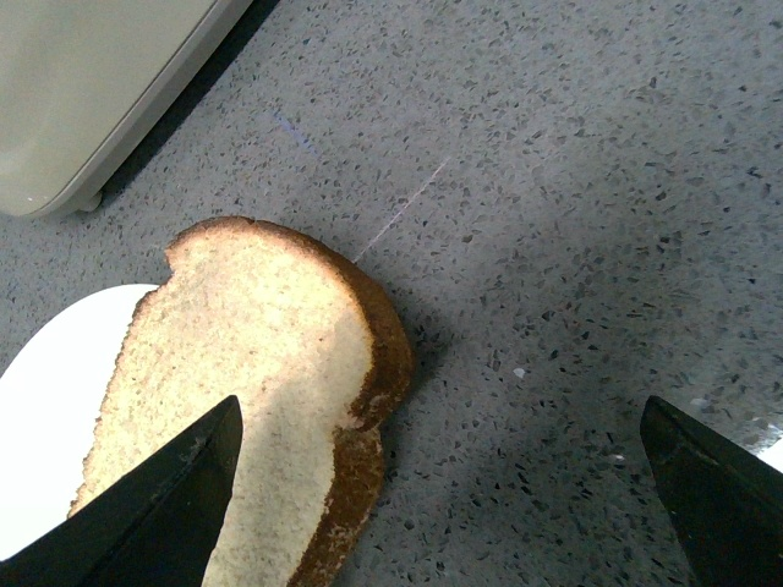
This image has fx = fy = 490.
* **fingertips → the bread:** 2.2 in
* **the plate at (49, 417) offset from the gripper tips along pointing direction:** 3.2 in
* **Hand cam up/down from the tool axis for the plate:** down
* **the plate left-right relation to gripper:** left
